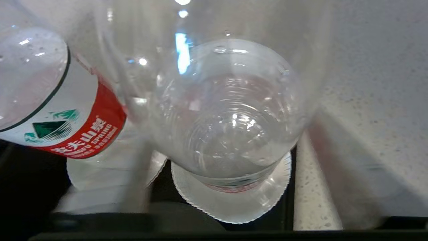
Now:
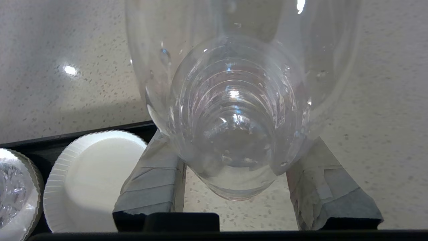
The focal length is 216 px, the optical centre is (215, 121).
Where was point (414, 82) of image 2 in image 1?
out of view
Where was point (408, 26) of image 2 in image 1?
out of view
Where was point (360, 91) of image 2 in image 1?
out of view
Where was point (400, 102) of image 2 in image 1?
out of view
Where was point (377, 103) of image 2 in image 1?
out of view
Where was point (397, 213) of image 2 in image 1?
out of view
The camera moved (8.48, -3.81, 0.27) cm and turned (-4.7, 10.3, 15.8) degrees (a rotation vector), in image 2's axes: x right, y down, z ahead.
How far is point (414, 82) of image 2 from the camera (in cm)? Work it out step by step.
Match in image 1: out of view, so can't triangulate
Estimated depth: about 18.4 cm
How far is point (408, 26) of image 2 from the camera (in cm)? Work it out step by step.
Match in image 1: out of view, so can't triangulate
Estimated depth: about 20.0 cm
